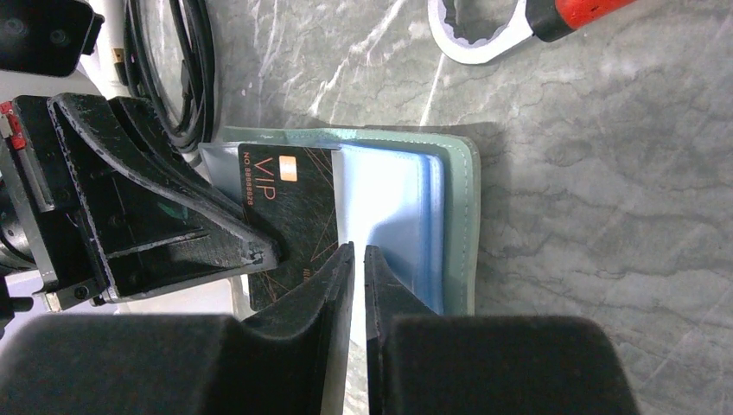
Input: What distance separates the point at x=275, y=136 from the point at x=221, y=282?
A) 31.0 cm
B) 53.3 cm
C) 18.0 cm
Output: C
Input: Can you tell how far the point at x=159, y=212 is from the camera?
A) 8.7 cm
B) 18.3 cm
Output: B
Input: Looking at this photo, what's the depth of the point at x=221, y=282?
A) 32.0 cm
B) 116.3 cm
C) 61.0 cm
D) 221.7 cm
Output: A
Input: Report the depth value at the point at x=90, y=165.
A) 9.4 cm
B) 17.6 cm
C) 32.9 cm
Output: B
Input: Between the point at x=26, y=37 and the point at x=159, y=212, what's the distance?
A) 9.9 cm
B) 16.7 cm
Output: A
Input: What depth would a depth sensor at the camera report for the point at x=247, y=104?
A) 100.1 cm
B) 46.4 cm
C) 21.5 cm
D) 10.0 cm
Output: C
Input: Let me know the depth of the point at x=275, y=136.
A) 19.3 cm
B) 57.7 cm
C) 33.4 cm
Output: A
